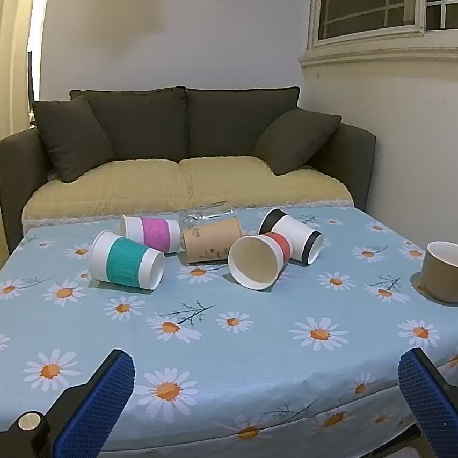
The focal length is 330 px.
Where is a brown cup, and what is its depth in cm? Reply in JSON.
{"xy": [211, 240], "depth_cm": 49.1}
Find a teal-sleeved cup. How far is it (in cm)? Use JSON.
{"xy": [128, 260], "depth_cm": 40.4}
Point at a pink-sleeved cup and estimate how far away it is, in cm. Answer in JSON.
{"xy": [152, 233], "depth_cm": 48.6}
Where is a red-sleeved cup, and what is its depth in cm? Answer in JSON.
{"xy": [259, 260], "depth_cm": 44.9}
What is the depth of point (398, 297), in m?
0.461
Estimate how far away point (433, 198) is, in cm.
92.7
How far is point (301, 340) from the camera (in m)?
0.369
